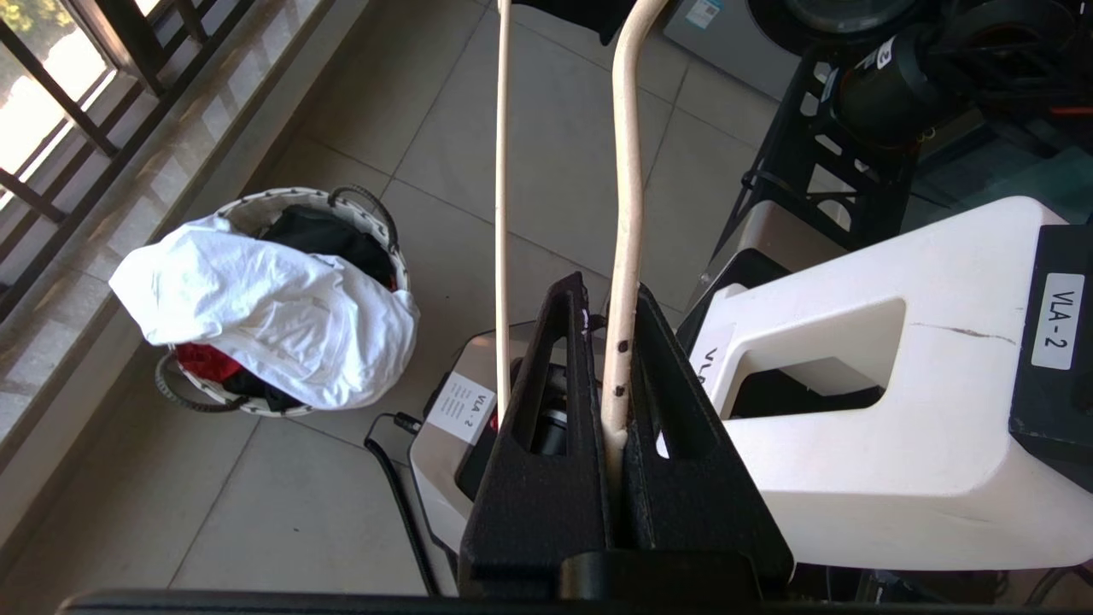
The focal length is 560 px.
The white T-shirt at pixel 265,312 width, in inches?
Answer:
approx. 8 inches
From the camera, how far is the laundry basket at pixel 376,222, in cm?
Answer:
approx. 92 centimetres
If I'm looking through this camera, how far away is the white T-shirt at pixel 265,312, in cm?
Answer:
approx. 79 centimetres
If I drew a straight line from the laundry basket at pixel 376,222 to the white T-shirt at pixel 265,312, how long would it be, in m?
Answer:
approx. 0.23 metres
